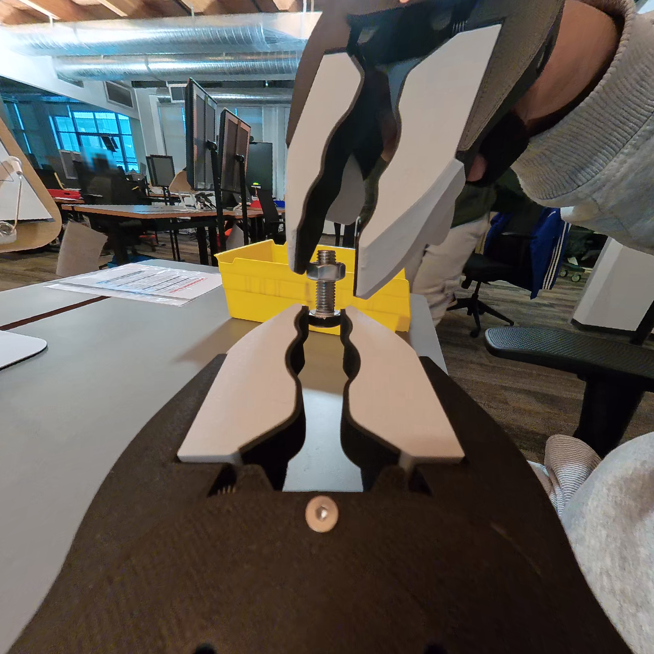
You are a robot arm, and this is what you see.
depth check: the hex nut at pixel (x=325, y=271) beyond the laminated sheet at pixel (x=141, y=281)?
No.

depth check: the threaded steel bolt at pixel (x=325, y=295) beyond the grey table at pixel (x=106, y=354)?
No.

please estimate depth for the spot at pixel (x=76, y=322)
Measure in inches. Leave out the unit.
15.8

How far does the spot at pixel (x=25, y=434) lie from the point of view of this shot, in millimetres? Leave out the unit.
221

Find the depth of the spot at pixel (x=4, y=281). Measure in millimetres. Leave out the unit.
2542

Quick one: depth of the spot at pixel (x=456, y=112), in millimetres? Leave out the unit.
89

